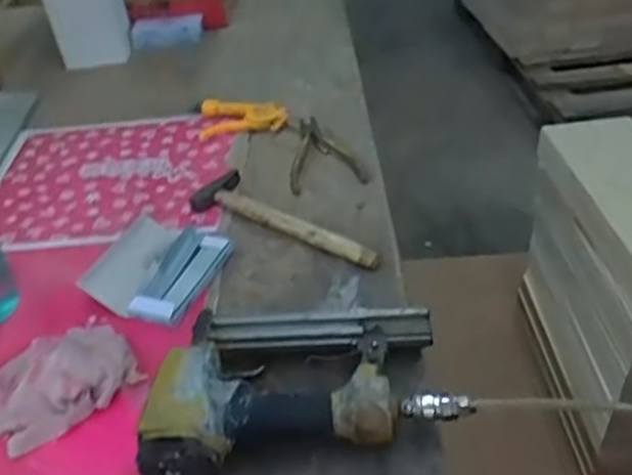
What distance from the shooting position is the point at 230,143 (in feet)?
2.967

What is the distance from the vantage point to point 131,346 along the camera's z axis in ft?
2.067

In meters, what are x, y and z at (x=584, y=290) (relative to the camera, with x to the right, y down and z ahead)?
(0.273, 0.054, 0.671)

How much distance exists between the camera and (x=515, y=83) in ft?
7.337

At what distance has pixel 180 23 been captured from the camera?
3.926 ft

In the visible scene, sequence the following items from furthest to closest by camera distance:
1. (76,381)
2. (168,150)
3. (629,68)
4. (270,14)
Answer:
(629,68) > (270,14) > (168,150) > (76,381)

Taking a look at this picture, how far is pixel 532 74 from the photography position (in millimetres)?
2146

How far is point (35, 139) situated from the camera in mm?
963

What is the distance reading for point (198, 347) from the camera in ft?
1.840

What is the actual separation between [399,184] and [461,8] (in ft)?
3.147

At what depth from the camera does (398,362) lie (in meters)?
0.581

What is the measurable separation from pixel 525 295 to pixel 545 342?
86 millimetres

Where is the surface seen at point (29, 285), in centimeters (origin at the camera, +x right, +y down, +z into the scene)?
(-31.4, 5.2, 72.2)

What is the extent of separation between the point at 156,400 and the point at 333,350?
152 mm

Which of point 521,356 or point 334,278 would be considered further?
point 521,356

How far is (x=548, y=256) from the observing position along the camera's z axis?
0.783 m

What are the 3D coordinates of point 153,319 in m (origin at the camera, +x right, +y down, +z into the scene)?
(-0.160, 0.081, 0.650)

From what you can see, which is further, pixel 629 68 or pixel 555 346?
pixel 629 68

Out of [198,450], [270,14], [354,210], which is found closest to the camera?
[198,450]

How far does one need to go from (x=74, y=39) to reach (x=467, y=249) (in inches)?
42.84

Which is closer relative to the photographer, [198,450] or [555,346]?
[198,450]

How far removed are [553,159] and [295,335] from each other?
36.6cm

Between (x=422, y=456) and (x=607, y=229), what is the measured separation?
26.9 centimetres
